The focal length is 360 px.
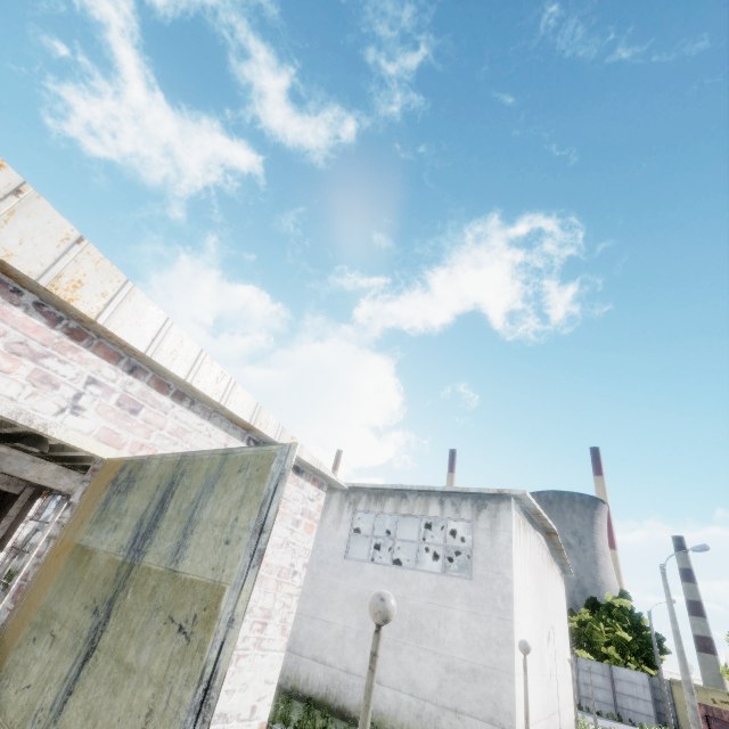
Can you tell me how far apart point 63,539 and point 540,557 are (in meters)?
20.2

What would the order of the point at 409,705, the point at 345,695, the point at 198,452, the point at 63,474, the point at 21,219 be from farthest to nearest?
the point at 345,695 > the point at 409,705 > the point at 63,474 > the point at 21,219 > the point at 198,452

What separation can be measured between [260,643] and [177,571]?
387 centimetres

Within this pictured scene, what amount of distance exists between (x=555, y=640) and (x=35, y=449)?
76.1ft

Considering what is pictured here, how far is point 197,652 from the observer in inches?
65.4

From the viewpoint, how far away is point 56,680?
83.3 inches

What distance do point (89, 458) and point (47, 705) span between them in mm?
6847

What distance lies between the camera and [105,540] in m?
2.71

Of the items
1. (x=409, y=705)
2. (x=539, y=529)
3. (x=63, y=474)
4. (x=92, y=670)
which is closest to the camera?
(x=92, y=670)

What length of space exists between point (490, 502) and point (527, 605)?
4.05 metres

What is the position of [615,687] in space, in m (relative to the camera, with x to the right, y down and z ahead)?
(22.05, 28.35, 32.00)

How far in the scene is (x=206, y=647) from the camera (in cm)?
165

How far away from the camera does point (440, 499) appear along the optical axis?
50.4 feet

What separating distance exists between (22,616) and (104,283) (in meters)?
2.86

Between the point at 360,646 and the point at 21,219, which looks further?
the point at 360,646

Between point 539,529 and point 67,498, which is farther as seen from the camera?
point 539,529

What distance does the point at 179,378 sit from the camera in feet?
13.8

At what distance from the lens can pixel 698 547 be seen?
2105 centimetres

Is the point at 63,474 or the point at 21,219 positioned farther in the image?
the point at 63,474

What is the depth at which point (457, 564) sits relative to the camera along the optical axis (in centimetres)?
2836

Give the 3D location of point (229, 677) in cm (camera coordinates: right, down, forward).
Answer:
(-166, 384, 447)

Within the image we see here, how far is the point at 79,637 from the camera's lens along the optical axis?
7.30 feet

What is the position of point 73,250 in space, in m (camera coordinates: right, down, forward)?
(-2.74, -1.08, 3.44)
